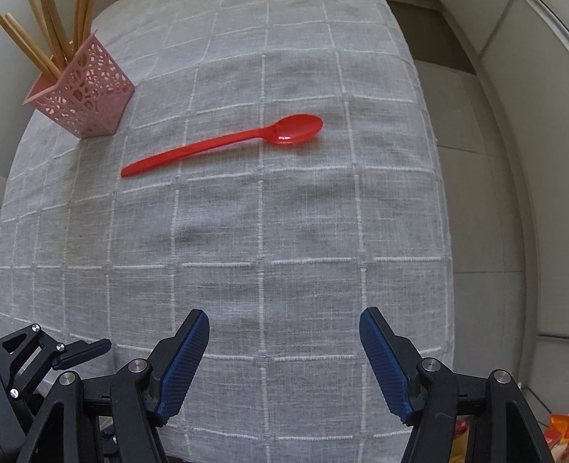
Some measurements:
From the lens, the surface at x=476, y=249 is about 18.8in away.
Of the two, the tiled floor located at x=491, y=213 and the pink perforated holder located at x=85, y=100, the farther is the tiled floor.
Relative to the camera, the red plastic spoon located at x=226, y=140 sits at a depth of 7.9in.
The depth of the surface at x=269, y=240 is 7.5in.
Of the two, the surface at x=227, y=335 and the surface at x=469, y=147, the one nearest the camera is the surface at x=227, y=335.
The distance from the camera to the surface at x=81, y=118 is 7.2in.
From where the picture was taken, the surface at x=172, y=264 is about 7.6in away.
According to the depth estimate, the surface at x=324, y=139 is 7.9in from the camera.
